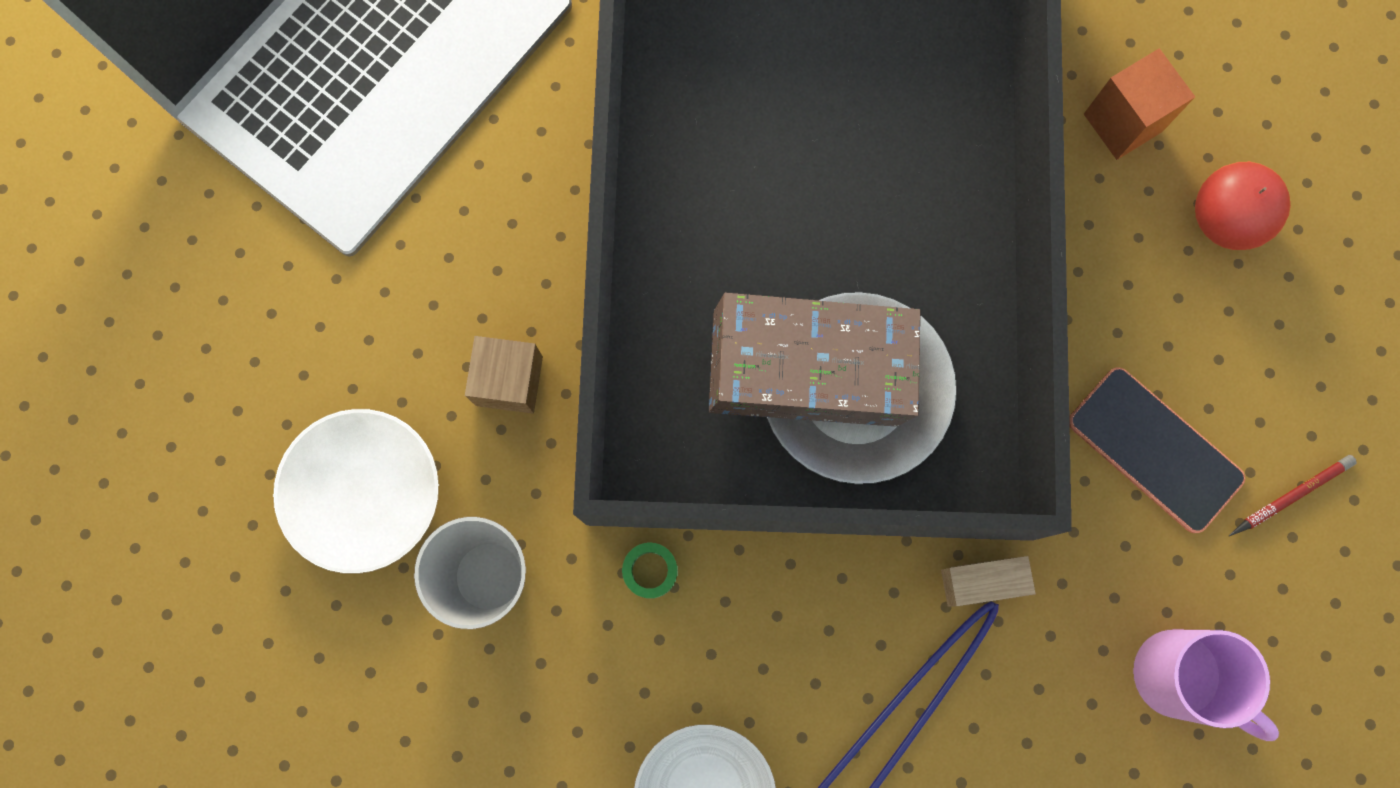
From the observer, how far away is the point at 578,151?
1.175 metres

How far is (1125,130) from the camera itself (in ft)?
3.702

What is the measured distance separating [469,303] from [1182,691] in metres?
0.726

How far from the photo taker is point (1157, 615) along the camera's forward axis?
1.096 meters

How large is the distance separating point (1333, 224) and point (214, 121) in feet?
3.473

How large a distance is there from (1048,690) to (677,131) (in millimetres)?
613

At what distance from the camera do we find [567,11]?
119.4 centimetres

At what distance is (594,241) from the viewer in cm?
103.4

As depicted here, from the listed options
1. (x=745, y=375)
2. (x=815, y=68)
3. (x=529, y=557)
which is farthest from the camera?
(x=815, y=68)

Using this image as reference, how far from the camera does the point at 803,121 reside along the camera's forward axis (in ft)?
3.862

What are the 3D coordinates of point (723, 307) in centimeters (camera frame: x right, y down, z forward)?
(2.0, -7.3, 104.3)

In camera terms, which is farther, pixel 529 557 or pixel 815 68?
pixel 815 68

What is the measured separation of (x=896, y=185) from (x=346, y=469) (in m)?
0.572

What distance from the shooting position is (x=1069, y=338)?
114.1cm

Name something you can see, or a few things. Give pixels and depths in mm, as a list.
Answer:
- cube (504,374): 1081 mm

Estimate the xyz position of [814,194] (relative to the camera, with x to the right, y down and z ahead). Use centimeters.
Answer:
(10.8, -18.8, 116.4)

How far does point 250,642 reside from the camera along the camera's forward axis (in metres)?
1.093
